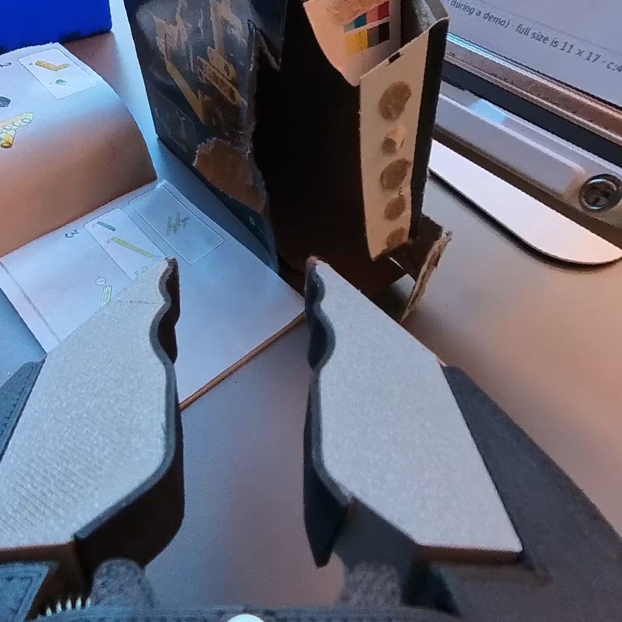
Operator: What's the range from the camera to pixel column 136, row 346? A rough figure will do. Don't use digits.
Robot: Nine centimetres
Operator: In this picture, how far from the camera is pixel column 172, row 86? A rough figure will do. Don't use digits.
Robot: Twenty-four centimetres
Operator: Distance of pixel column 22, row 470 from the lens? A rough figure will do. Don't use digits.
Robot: Seven centimetres
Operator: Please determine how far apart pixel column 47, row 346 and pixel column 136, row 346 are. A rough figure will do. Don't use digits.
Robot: Thirteen centimetres
